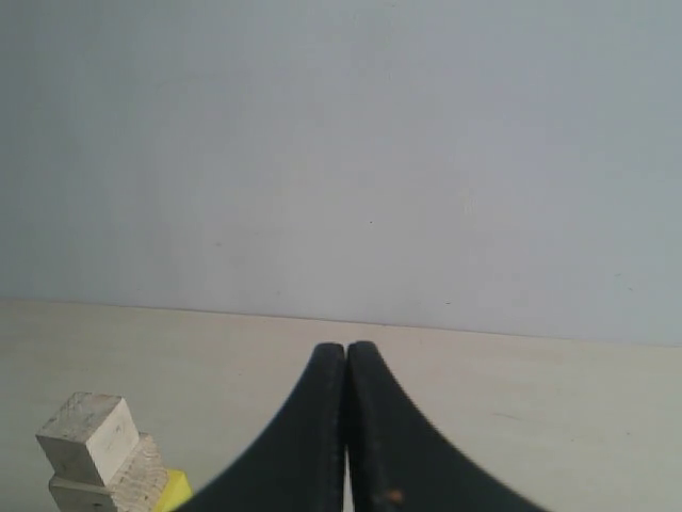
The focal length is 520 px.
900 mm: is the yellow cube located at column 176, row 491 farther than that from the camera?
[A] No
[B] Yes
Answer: A
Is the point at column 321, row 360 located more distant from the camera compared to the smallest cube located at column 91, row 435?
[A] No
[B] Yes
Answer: A
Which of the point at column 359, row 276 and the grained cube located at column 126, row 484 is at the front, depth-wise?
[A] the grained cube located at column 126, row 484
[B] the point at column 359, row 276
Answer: A
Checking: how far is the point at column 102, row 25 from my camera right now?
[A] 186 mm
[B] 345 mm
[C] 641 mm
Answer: C
